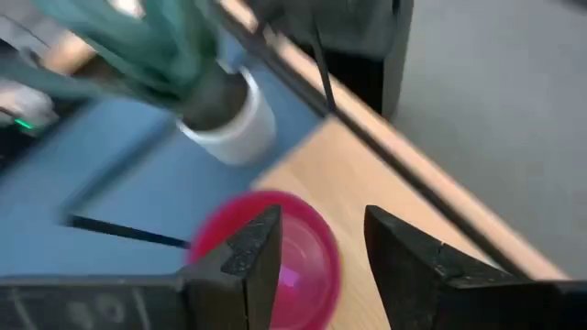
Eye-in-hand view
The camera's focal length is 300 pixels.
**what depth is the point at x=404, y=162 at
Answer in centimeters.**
Approximately 30.2 cm

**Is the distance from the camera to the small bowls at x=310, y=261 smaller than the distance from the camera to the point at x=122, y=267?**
Yes

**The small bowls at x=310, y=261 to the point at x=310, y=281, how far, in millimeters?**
Approximately 15 mm

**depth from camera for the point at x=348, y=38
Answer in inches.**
Approximately 28.9 in

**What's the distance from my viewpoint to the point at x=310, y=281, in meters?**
Approximately 0.229 m

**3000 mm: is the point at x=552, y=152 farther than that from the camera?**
No

